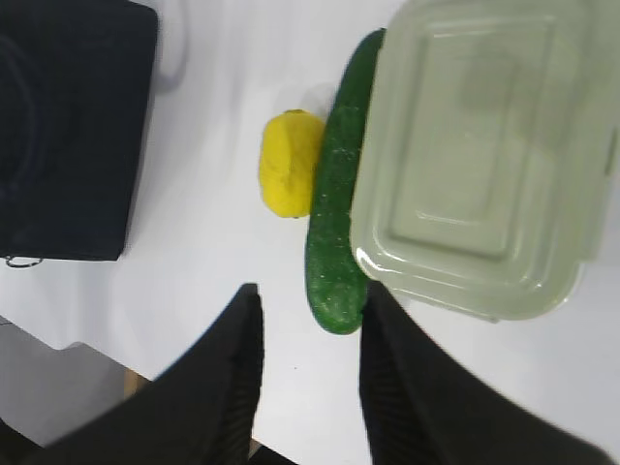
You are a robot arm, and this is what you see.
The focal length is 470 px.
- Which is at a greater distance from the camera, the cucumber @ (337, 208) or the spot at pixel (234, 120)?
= spot at pixel (234, 120)
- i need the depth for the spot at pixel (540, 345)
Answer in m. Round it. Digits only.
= 0.24
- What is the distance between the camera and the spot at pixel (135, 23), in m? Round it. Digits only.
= 0.43
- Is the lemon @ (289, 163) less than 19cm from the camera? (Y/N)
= N
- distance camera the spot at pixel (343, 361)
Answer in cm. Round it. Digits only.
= 31
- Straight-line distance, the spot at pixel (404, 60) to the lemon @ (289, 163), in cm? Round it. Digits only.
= 10
